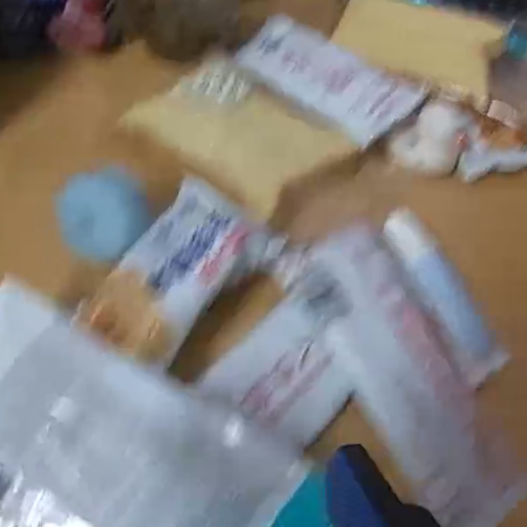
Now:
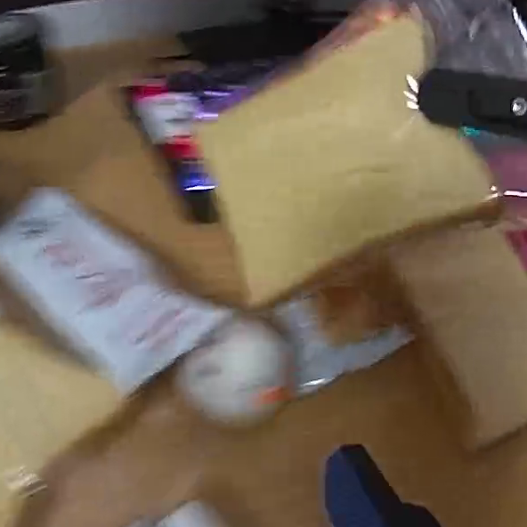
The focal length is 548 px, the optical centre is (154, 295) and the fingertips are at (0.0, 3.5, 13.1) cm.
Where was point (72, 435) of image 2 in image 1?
[318, 161]
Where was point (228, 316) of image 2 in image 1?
[427, 98]
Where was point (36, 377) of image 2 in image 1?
[287, 127]
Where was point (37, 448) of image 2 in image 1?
[292, 166]
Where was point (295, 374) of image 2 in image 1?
[465, 161]
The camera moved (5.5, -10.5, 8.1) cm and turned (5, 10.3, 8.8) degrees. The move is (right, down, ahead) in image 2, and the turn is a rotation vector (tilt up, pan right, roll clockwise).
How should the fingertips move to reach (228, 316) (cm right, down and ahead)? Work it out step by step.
In image 1: (427, 98)
Lens distortion: too large to triangulate
Depth ~ 21.1 cm
Right of the camera = (x - centre x) * depth / focal length = (228 - 154) * 21.1 / 548 = 2.8 cm
Down from the camera = (y - centre y) * depth / focal length = (316 - 295) * 21.1 / 548 = 0.8 cm
Offset = (right, down, depth) - fingertips = (2.8, 0.8, 21.1) - (0.0, 3.5, 13.1) = (2.8, -2.7, 8.0) cm
Is that point where the fingertips would close? no
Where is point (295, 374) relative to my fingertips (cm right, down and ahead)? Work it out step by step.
In image 1: (465, 161)
Lens distortion: too large to triangulate
Depth ~ 21.9 cm
Right of the camera ~ 5.8 cm
Down from the camera ~ 3.3 cm
Offset = (right, down, depth) - fingertips = (5.8, 3.3, 21.9) - (0.0, 3.5, 13.1) = (5.8, -0.2, 8.8) cm
Is that point where the fingertips would close? no
